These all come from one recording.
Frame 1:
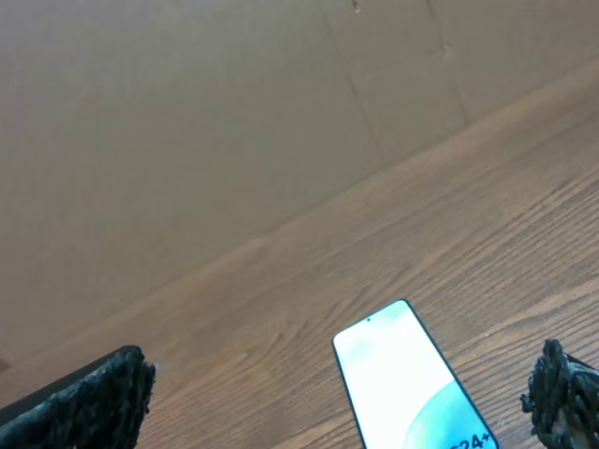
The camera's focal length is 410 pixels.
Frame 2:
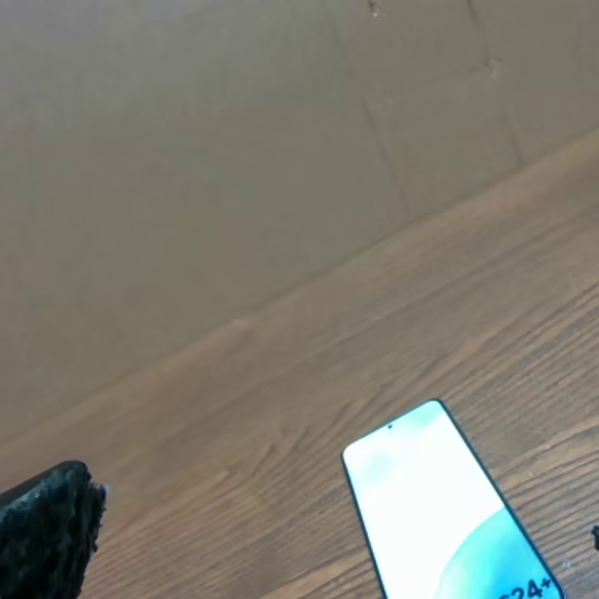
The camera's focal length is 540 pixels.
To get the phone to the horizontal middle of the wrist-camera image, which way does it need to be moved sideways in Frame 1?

Left

